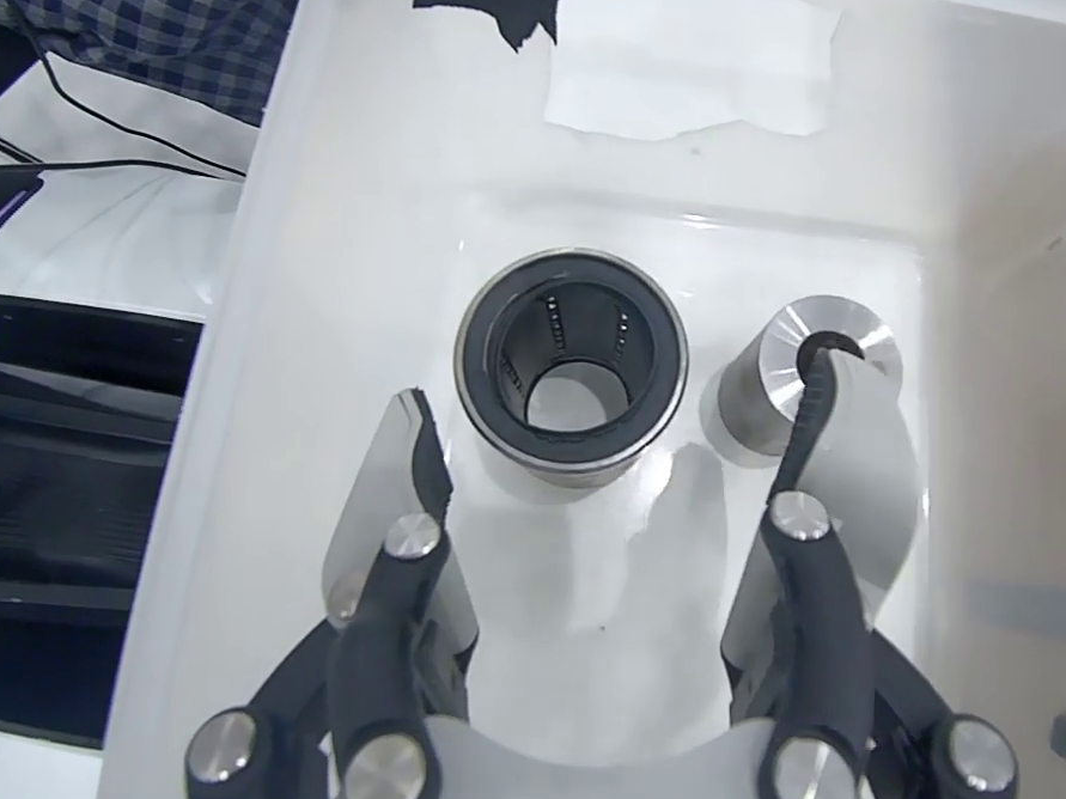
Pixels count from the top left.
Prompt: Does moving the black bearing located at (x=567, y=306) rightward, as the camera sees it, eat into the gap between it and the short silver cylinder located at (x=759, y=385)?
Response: Yes

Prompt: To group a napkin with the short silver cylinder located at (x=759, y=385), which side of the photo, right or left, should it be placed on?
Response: Right

